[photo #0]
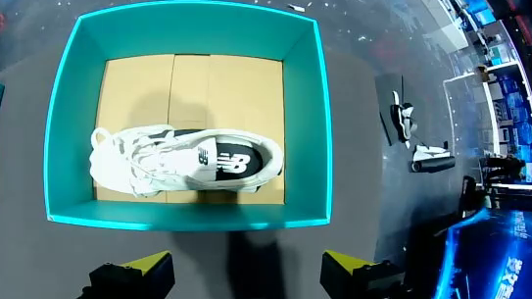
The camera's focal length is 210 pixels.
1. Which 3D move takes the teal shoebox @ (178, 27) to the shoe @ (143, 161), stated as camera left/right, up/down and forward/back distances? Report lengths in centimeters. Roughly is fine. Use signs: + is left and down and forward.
3, 21, 0
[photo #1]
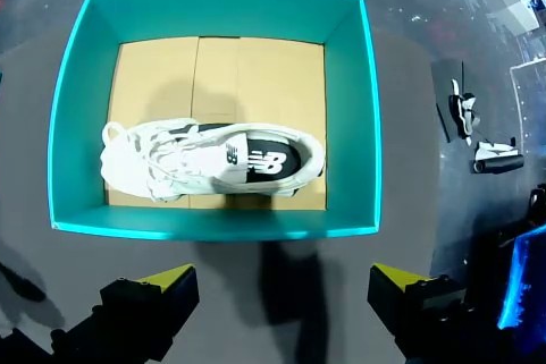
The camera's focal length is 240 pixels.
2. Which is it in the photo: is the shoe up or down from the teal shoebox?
down
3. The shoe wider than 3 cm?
Yes.
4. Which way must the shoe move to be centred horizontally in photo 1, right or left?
right
